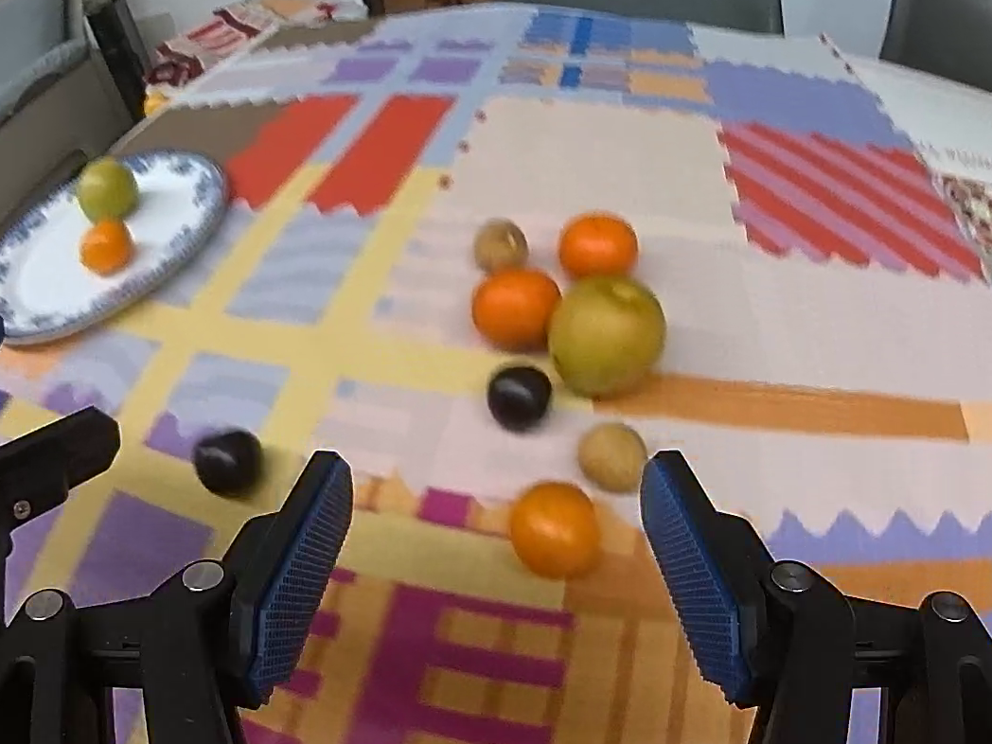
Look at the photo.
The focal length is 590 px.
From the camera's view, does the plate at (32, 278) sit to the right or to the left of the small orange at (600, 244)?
Left.
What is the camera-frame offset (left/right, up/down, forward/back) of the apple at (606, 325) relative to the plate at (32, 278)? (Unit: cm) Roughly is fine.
Right by 38 cm, down by 3 cm and back by 10 cm.
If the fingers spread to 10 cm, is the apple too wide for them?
No.
